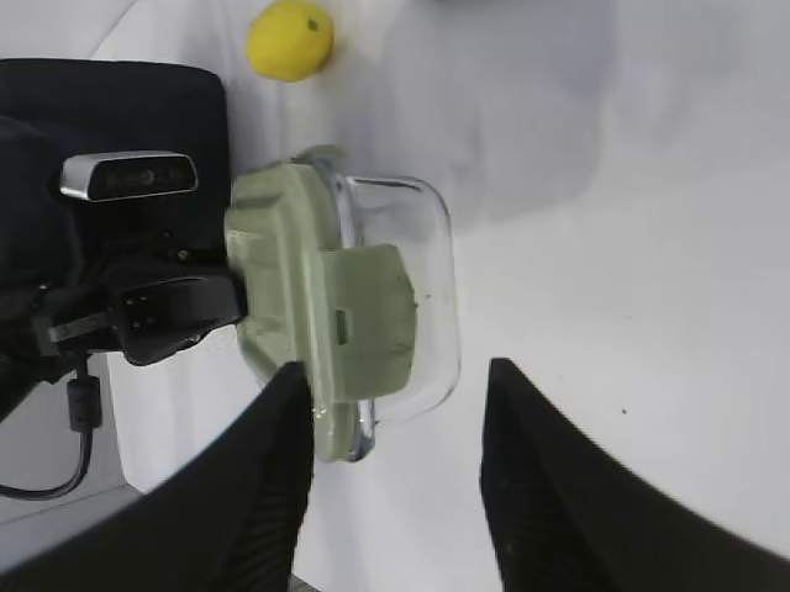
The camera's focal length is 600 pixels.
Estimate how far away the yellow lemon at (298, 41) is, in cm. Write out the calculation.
Real span ≈ 6.0 cm
Opposite edges: (247, 41), (336, 41)
Apparent span = 336 - 247 = 89 px
Distance from the camera = focal length · real span / apparent span = 600 · 6.0 / 89 = 40.4 cm
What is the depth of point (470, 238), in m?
0.34
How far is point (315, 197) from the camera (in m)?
0.19
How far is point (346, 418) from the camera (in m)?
0.19
